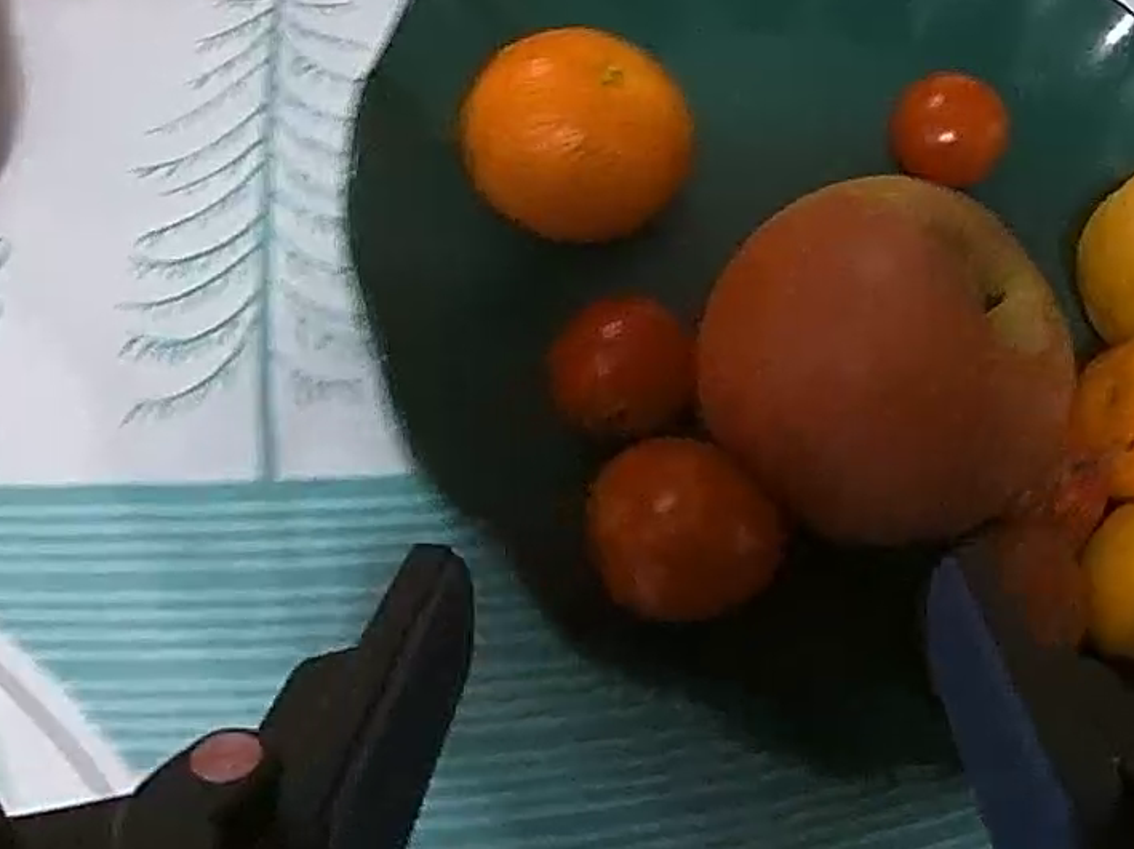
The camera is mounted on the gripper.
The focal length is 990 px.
Question: What's the minimum gripper opening that fits around the small orange located at (x=574, y=128) (centimeters)? Roughly is fine.
Answer: 4 cm.

Question: Guess how far the small orange located at (x=574, y=128) is from the lens. Report lengths in centimeters. Roughly is fine.
Answer: 18 cm.

